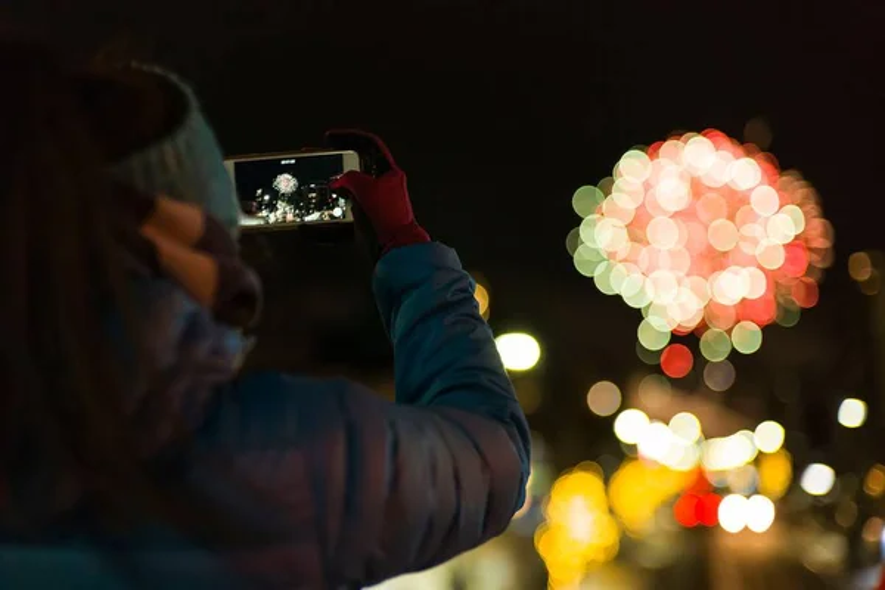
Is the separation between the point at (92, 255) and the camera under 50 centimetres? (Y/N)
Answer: N
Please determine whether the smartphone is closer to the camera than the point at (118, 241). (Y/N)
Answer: N
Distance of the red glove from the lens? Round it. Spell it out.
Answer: one hundred fifty-three centimetres
